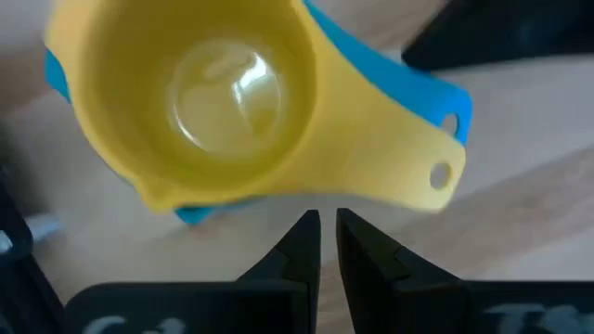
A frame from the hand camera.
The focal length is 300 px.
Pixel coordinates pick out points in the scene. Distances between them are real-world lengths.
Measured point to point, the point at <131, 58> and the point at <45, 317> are 15.4 centimeters apart.
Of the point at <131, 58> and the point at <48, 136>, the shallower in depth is the point at <131, 58>.
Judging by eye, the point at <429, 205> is 11.1 centimeters from the camera.
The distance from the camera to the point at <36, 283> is 16.1 centimeters.
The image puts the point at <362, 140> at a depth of 9.9 centimeters.
